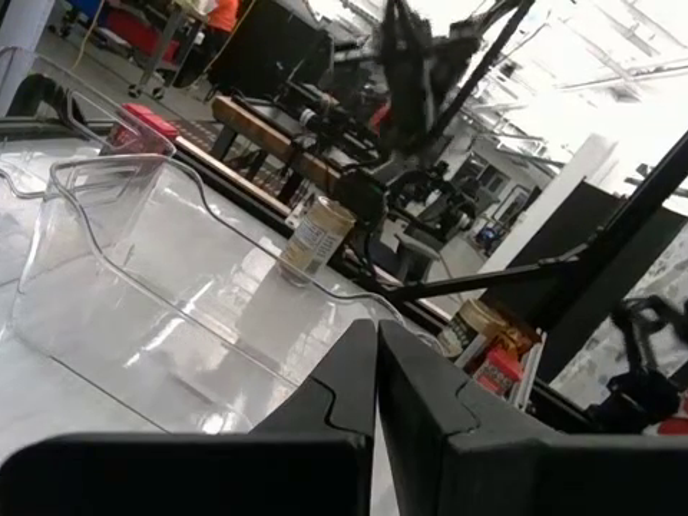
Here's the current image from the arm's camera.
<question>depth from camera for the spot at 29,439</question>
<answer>0.24m</answer>
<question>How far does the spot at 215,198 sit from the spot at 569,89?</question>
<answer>4.63m</answer>
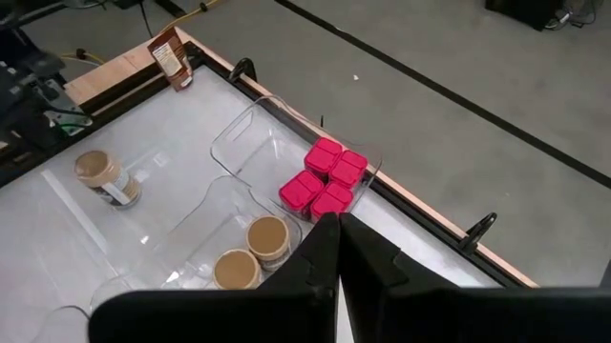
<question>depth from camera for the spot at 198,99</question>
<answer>0.71m</answer>
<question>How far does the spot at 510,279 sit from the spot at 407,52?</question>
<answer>1.99m</answer>
